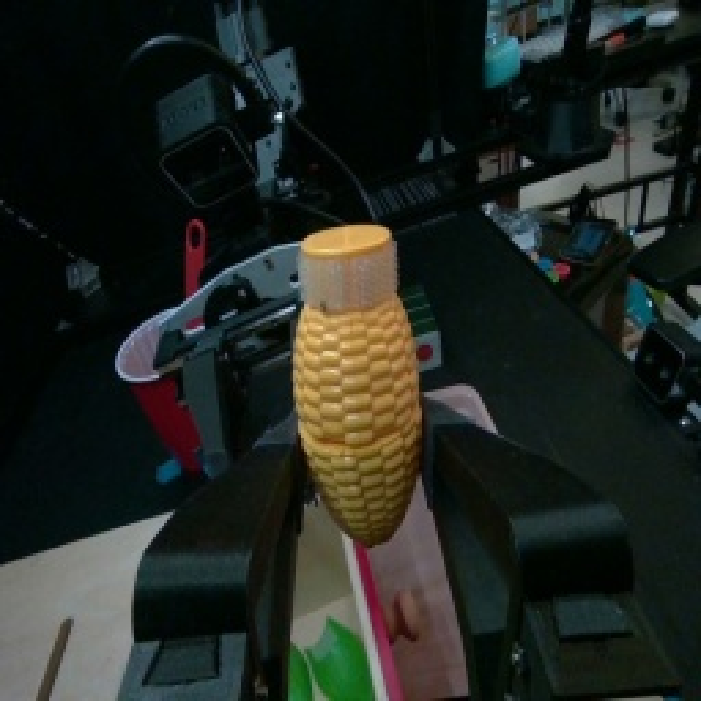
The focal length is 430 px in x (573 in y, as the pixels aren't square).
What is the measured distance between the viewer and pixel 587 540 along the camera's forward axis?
72 millimetres

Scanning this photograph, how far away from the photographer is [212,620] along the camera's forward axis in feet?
0.23

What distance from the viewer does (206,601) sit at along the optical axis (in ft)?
0.23

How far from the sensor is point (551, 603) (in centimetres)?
7.2

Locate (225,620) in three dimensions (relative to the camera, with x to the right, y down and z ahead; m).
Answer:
(-0.021, 0.033, 0.070)

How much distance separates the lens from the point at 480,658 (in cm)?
10.0

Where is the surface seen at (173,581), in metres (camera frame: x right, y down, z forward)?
(-0.029, 0.028, 0.070)

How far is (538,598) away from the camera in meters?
0.07

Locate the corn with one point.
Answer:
(360, 384)

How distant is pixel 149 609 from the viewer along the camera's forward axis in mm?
69

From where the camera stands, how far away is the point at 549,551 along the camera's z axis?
0.236 feet
